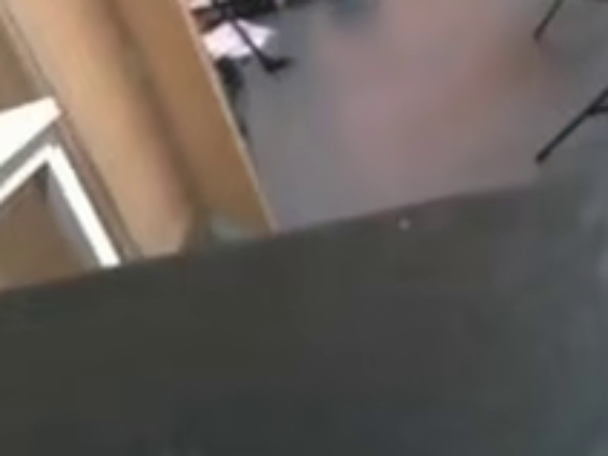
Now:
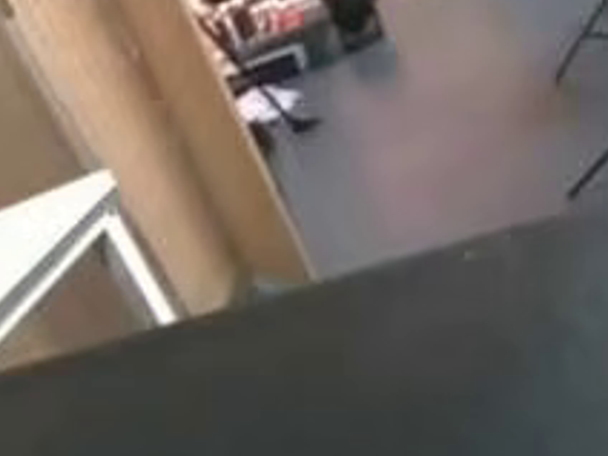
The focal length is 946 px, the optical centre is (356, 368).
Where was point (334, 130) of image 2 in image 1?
[305, 72]
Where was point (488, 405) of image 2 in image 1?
[405, 392]
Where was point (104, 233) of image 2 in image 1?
[45, 166]
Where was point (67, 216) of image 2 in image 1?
[5, 145]
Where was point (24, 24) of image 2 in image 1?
out of view
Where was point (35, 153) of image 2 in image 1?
out of view
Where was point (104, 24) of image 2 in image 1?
out of view
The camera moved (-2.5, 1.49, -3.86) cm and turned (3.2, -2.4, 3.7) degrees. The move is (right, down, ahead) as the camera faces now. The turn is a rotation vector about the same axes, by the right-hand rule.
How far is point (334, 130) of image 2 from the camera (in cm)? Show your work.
In image 1: (305, 72)
Lens distortion: small
Without the rotation = (305, 72) rotated by (-3.2, 2.4, -3.7) degrees = (328, 132)
Disparity in x = 328 − 334 = -6 px, too small to triangulate
Depth by eye ≈ 420.8 cm
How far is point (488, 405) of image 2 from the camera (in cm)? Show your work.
In image 1: (405, 392)
Lens distortion: small
Without the rotation = (405, 392) rotated by (-3.2, 2.4, -3.7) degrees = (448, 441)
Disparity in x = 448 − 488 = -40 px
Pixels from centre = 448 − 356 = 92 px
Depth = (focal length × move right − pixels from centre × move ahead) / disparity = (946 × (-2.5) − 92 × (-3.86)) / (-40) = (-2365 − (-355.12)) / (-40) = -2009.88 / (-40) = 50.2 cm
